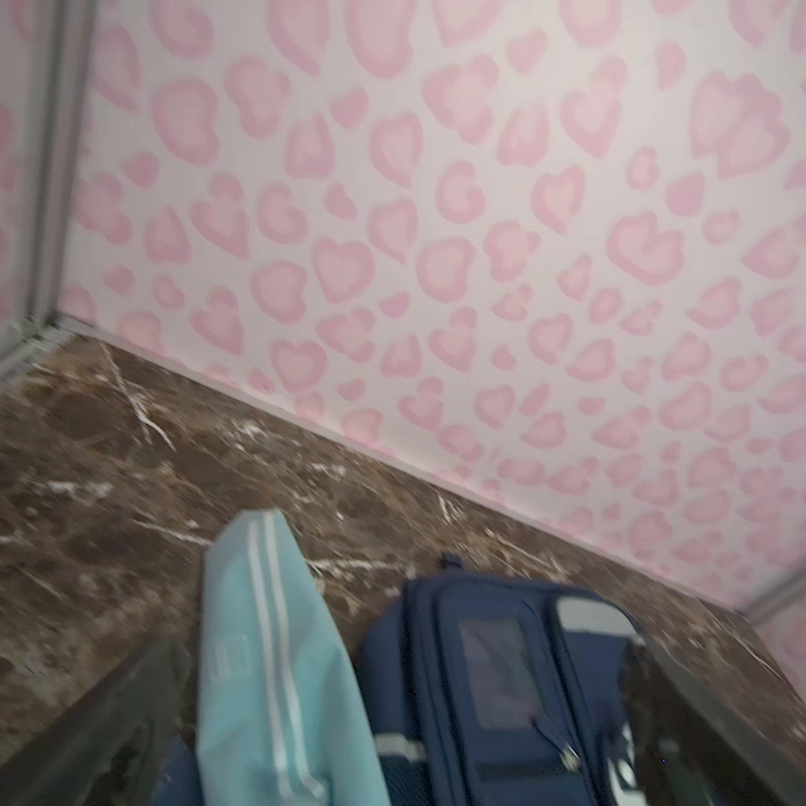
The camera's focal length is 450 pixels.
With fingertips that can travel 100 mm in a straight line, would the gripper manage to reach the light-blue pouch? (yes/no) Answer: No
is the light-blue pouch left or right of the zip slider in this picture? Answer: Left
To end up at the bag at pixel (488, 661), should the light-blue pouch be nudged left or right? Answer: Right
